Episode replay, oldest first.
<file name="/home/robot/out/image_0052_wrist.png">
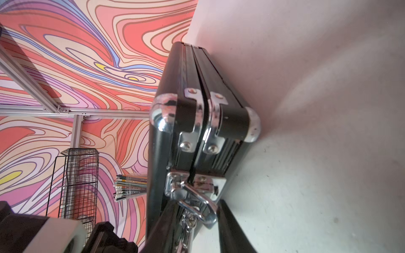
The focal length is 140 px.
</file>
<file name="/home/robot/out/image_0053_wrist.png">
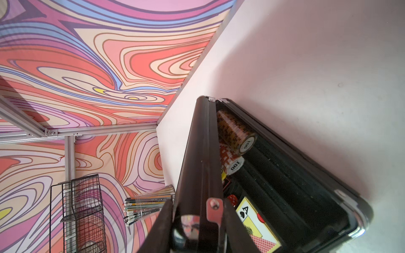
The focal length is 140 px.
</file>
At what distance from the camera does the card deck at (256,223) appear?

213mm

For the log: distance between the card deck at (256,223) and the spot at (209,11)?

359mm

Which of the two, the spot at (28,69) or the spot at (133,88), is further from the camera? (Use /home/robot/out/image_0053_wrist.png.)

The spot at (133,88)

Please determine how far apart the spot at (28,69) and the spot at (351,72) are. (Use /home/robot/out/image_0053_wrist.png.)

569mm

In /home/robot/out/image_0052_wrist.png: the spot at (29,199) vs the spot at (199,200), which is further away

The spot at (29,199)

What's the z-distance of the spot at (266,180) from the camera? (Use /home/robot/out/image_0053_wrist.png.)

203mm

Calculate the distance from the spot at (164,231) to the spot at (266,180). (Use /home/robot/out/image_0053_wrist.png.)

181mm

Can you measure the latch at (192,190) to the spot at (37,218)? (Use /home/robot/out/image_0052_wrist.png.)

111mm

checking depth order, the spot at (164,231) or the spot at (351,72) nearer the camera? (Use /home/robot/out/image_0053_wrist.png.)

The spot at (164,231)

